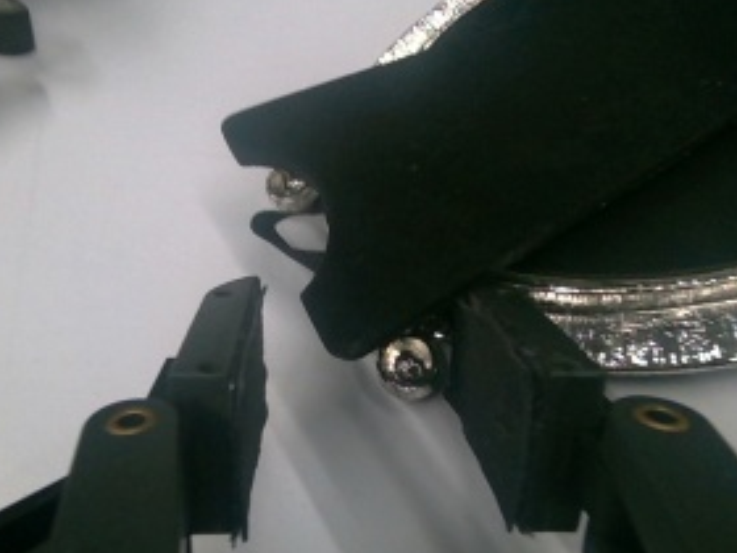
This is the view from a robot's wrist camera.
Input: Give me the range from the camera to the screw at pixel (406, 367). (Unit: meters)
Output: 0.092 meters.
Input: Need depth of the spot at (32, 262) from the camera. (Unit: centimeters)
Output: 15.0 centimeters.
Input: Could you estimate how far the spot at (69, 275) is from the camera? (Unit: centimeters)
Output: 14.5 centimeters.
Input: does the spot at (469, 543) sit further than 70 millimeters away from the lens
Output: Yes.
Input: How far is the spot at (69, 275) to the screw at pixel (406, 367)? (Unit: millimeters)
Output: 101 millimeters.
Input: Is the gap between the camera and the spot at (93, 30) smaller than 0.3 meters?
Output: Yes.
